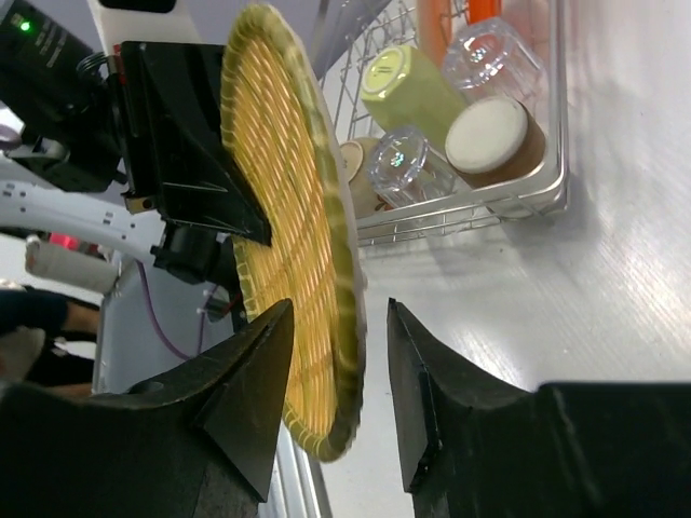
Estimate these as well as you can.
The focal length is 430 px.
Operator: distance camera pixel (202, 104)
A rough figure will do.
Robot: 24 cm
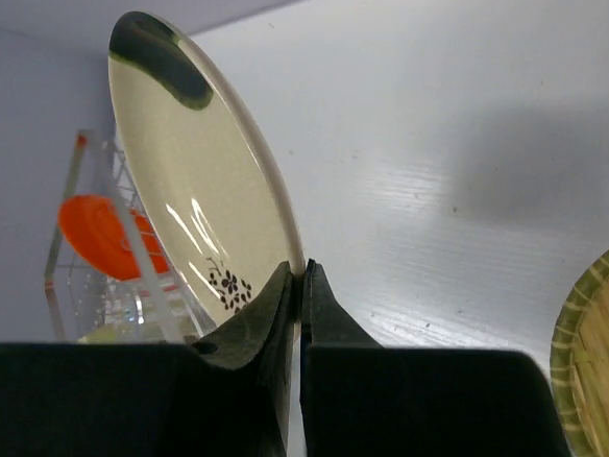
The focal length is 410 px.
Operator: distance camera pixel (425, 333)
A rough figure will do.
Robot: 29 cm
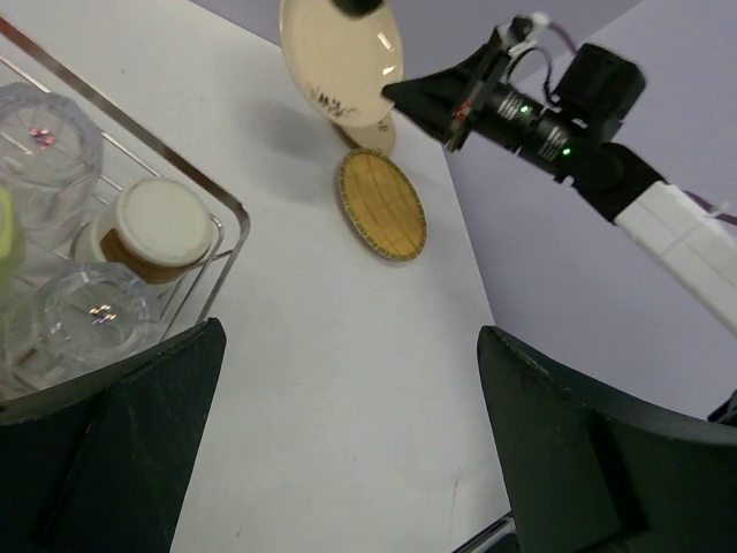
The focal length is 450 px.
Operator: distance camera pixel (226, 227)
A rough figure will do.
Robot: 47 cm
